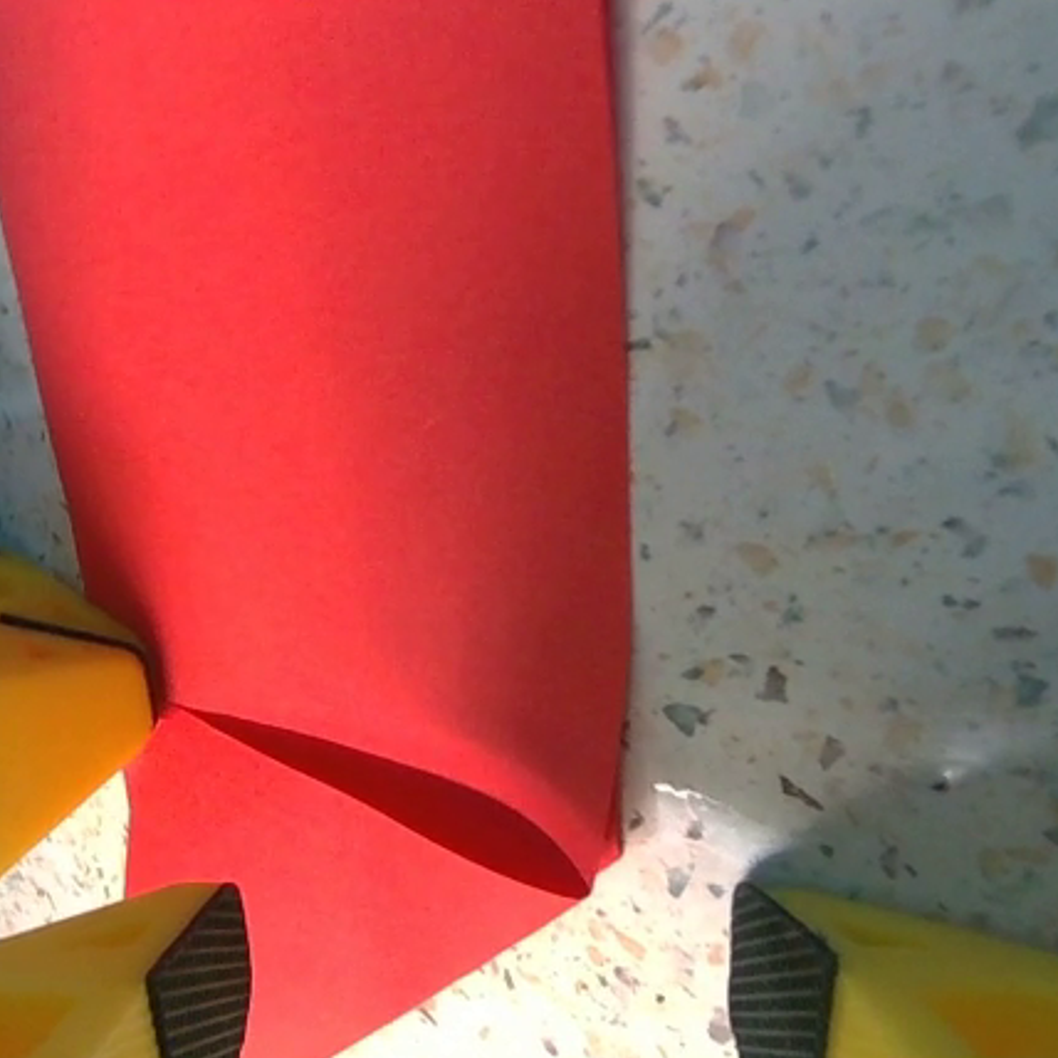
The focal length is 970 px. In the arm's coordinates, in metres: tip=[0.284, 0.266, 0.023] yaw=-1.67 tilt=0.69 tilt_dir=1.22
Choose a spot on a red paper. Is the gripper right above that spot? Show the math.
Red paper: pixel (310, 201)
Spot straight below the gripper: (568, 865)
Offset right in the picture ≈ -0.032 m
Offset up in the picture ≈ 0.068 m
Picture right, in the arm's axes = (cos(yaw), sin(yaw)) = (cos(-1.67), sin(-1.67)) = (-0.099, -0.995)
Picture up, in the arm's axes = (-sin(yaw), cos(yaw)) = (0.995, -0.099)
Move = offset right * picture right + offset up * picture up = -0.032 * (-0.099, -0.995) + 0.068 * (0.995, -0.099) = (0.071, 0.025) m
Goal = tip + move = (0.284, 0.266) + (0.071, 0.025) = (0.355, 0.291) m
Distance to move = sqrt(0.071^2 + 0.025^2) = 0.075 m
Lined up (within 0.02 m)? 0.075 >= 0.02, so no
